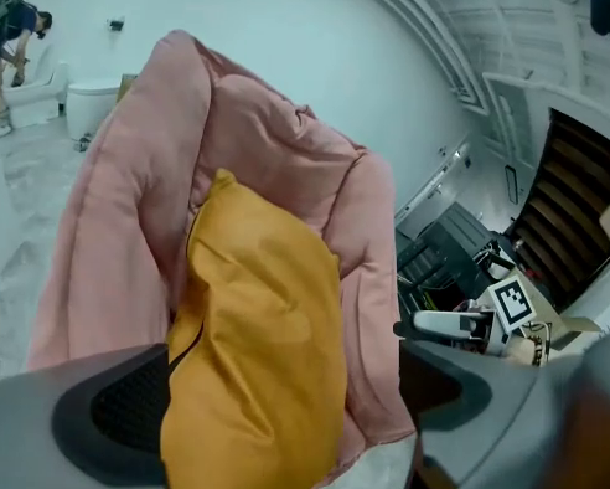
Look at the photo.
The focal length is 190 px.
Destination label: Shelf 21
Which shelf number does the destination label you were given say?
The label says shelf 21.
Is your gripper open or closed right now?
My gripper is open, with its two fingers spread apart.
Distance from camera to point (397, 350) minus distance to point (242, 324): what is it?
approx. 16.9 cm
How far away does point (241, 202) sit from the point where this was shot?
approx. 28.6 cm
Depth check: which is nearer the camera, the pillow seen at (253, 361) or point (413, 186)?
the pillow seen at (253, 361)
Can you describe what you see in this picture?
My gripper is reaching toward a mustard-yellow cushion resting on a padded pink seat in a white-walled room, with a person bending over by a toilet at the upper left and a cluttered area with a black-and-white square marker on the right.
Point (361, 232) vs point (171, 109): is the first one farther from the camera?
yes
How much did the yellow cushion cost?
I can't tell what it cost from a photo.
